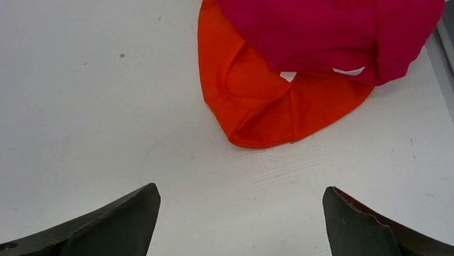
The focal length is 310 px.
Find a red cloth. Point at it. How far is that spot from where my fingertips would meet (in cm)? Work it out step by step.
Where the fingertips would meet: pixel (240, 193), depth ≈ 14.9 cm
Red cloth: pixel (312, 17), depth ≈ 29.9 cm
Ahead = object depth − fingertip depth = 29.9 − 14.9 = 15.0 cm
Right of the fingertips ≈ 6.3 cm
Down from the fingertips ≈ -15.4 cm
Total distance = √(ahead² + right² + down²) = √(15.0² + 6.3² + (-15.4)²) = 22.4 cm
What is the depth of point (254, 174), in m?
0.386
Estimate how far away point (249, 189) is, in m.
0.384
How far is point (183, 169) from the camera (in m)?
0.397
